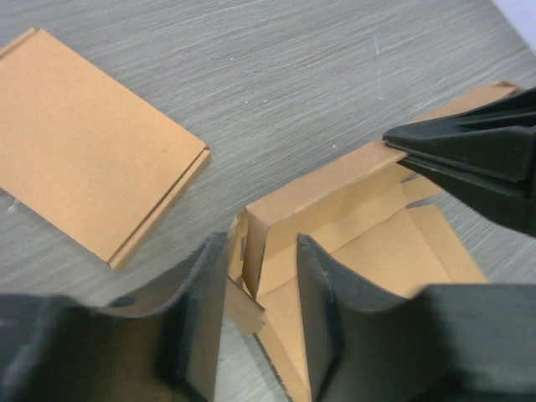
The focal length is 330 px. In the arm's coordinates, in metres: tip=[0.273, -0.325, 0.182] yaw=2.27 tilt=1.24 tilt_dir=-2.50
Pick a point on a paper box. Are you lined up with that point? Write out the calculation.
Paper box: pixel (99, 162)
Going straight down, the gripper lands at: (254, 252)
Error right in the image: about -0.117 m
Error up in the image: about 0.093 m
Image right, in the arm's axes = (cos(yaw), sin(yaw)) = (cos(2.27), sin(2.27)) = (-0.644, 0.765)
Image up, in the arm's axes = (-sin(yaw), cos(yaw)) = (-0.765, -0.644)
Move = error right * image right + error up * image up = -0.117 * (-0.644, 0.765) + 0.093 * (-0.765, -0.644) = (0.004, -0.149) m
New position = tip + move = (0.273, -0.325) + (0.004, -0.149) = (0.277, -0.474) m
Distance to move = sqrt(0.004^2 + (-0.149)^2) = 0.149 m
Lined up (within 0.02 m)? 0.149 >= 0.02, so no
